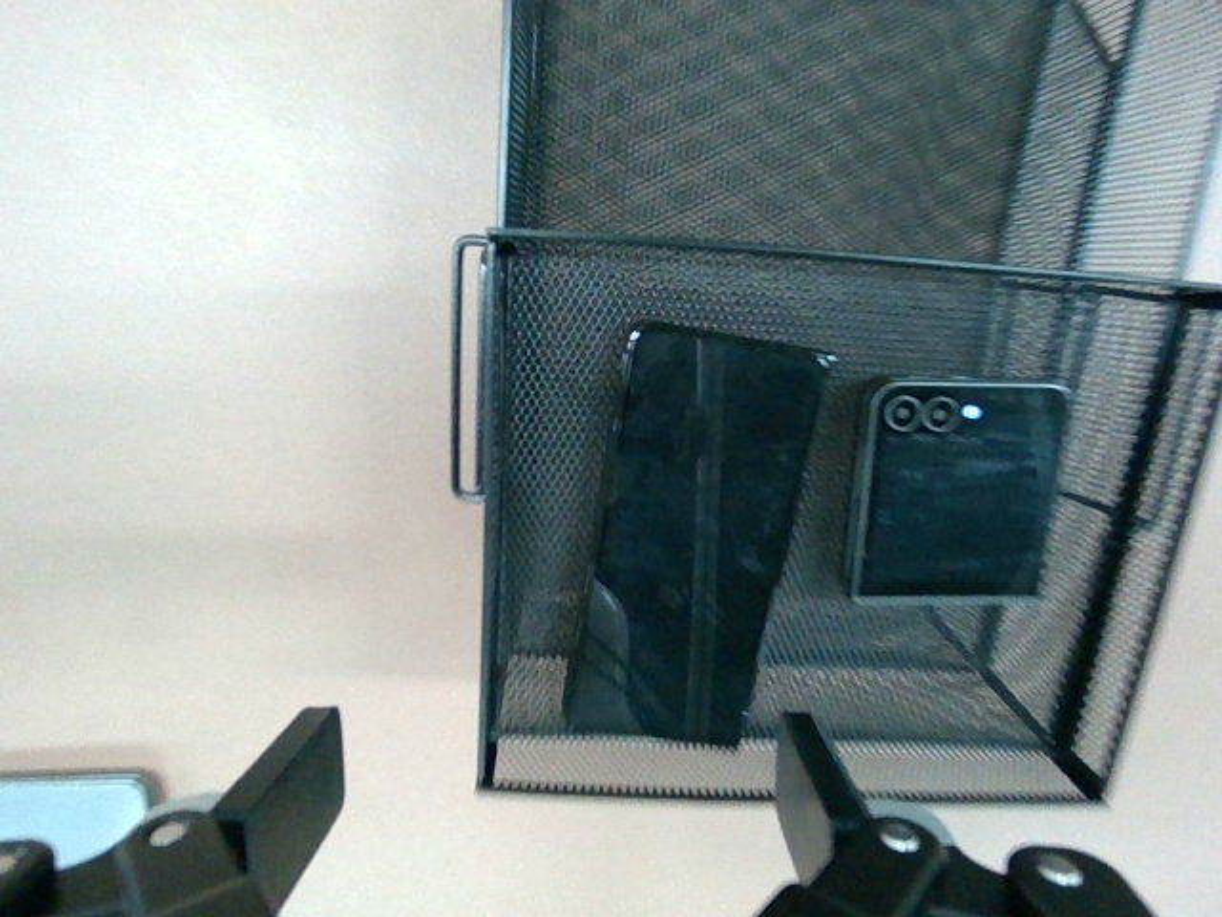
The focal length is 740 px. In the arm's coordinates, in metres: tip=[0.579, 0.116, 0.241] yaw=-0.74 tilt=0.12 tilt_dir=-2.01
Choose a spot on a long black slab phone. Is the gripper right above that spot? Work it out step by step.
Long black slab phone: pixel (695, 537)
Spot straight below the gripper: (572, 550)
Gap right in the picture ≈ 0.044 m
Gap up in the picture ≈ 0.009 m
Picture right, in the arm's axes = (cos(yaw), sin(yaw)) = (cos(-0.74), sin(-0.74)) = (0.738, -0.674)
Picture up, in the arm's axes = (-sin(yaw), cos(yaw)) = (0.674, 0.738)
Move = gap right × picture right + gap up × picture up = 0.044 × (0.738, -0.674) + 0.009 × (0.674, 0.738) = (0.039, -0.023) m
Goal = tip + move = (0.579, 0.116) + (0.039, -0.023) = (0.618, 0.093) m
Distance to move = √(0.039² + (-0.023)²) = 0.045 m
Lined up (within 0.02 m)? 0.045 ≥ 0.02, so no
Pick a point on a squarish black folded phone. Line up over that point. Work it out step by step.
Squarish black folded phone: pixel (953, 493)
Spot straight below the gripper: (572, 550)
Gap right in the picture ≈ 0.136 m
Gap up in the picture ≈ 0.024 m
Picture right, in the arm's axes = (cos(yaw), sin(yaw)) = (cos(-0.74), sin(-0.74)) = (0.738, -0.674)
Picture up, in the arm's axes = (-sin(yaw), cos(yaw)) = (0.674, 0.738)
Move = gap right × picture right + gap up × picture up = 0.136 × (0.738, -0.674) + 0.024 × (0.674, 0.738) = (0.117, -0.074) m
Goal = tip + move = (0.579, 0.116) + (0.117, -0.074) = (0.696, 0.042) m
Distance to move = √(0.117² + (-0.074)²) = 0.138 m
Already lined up (within 0.02 m)? 0.138 ≥ 0.02, so no
